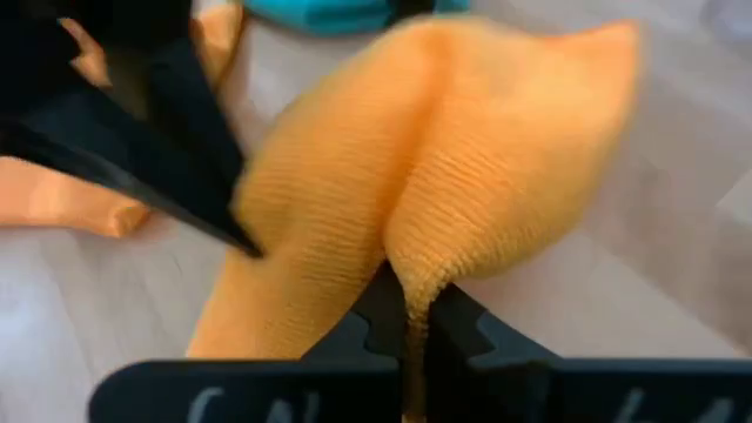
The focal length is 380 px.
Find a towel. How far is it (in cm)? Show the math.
Location: (429, 163)
Endpoints: (265, 145), (561, 234)
Size in the image = √((561 - 265)² + (234 - 145)²) = 309 px
Real size ≈ 8.2 cm
Depth = focal length × real size / size in the image = 380 × 8.2 / 309 = 10.1 cm
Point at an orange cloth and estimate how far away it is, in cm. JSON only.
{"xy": [51, 199], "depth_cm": 23.2}
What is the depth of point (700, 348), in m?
0.15
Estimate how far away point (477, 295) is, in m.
0.18
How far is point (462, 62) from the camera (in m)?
0.10
